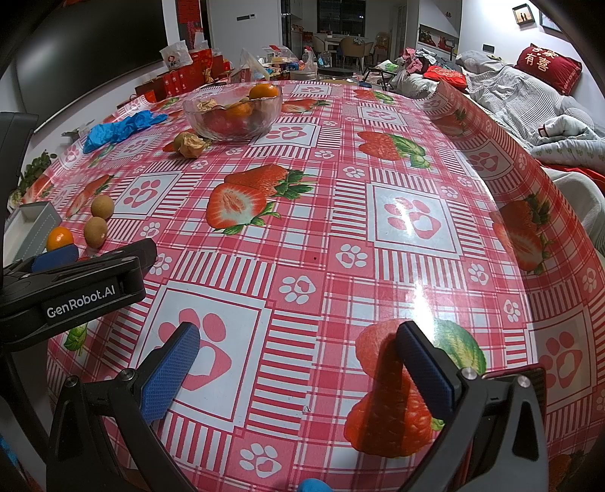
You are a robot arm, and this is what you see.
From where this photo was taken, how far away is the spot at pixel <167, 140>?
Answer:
269 mm.
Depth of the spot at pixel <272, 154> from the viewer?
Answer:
218 mm.
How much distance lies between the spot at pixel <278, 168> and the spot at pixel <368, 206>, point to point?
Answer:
89 mm.
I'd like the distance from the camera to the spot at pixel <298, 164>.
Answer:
205 mm.
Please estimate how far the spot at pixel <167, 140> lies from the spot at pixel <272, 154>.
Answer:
182 mm.
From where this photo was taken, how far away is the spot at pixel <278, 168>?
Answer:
202 mm.
